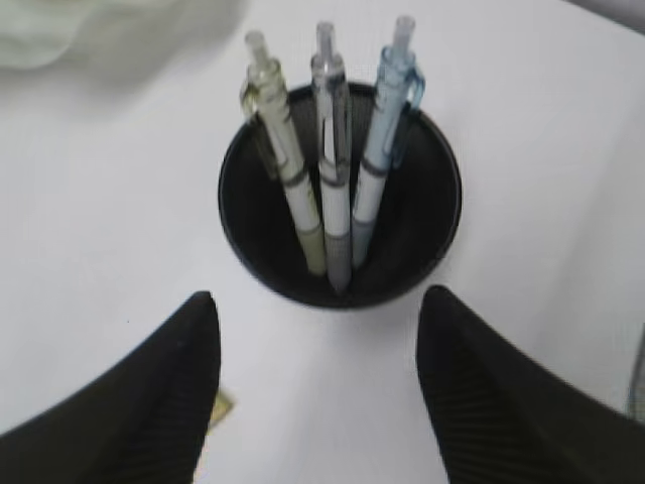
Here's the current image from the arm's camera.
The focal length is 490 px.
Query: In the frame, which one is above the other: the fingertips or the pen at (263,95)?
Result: The pen at (263,95)
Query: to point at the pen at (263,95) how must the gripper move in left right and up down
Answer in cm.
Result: Left by 1.6 centimeters; up by 4.7 centimeters
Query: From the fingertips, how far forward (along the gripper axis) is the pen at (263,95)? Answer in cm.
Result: 5.1 centimeters
